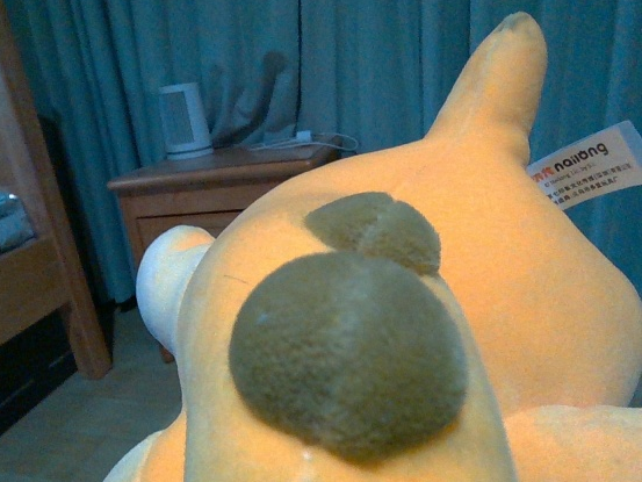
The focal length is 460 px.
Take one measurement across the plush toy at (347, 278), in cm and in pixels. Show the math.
Real span ≈ 16.0 cm
Endpoints: (137, 278), (625, 278)
Span in the image = 625 − 137 = 488 px
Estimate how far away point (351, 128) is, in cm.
108.6
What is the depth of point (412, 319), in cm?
6.8
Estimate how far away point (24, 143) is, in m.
0.998
